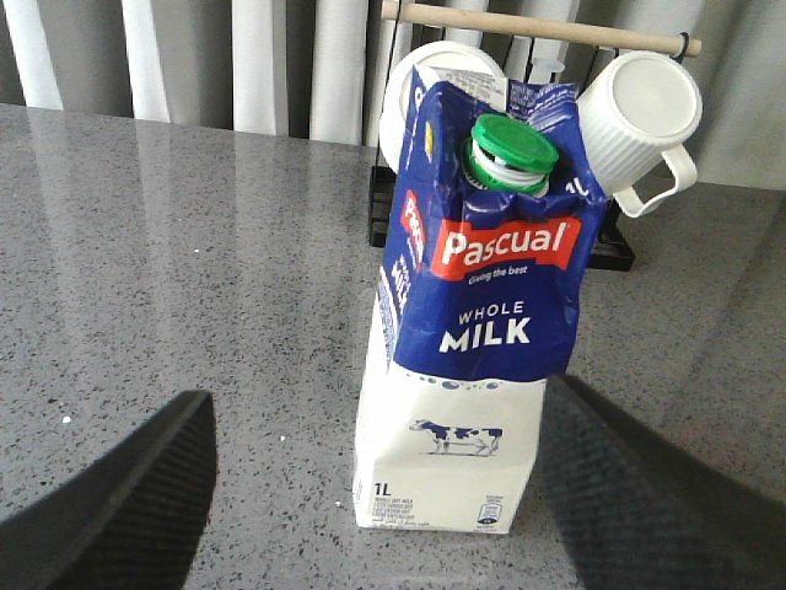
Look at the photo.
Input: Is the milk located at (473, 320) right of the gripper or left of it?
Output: right
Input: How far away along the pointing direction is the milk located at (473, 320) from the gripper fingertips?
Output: It's 94 millimetres.
